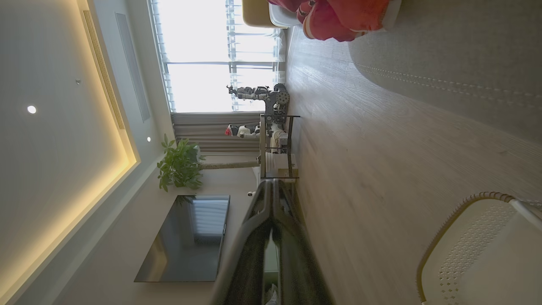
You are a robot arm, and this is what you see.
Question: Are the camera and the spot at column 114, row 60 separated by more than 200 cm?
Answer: Yep.

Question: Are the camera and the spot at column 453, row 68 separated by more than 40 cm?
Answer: Nope.

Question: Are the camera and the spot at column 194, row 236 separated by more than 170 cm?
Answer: Yep.

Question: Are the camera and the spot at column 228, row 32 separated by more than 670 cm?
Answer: Nope.

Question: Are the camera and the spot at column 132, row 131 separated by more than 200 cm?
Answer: Yep.

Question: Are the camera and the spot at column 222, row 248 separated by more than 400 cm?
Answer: Nope.

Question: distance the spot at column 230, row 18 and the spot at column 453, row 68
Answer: That's roughly 399 cm.

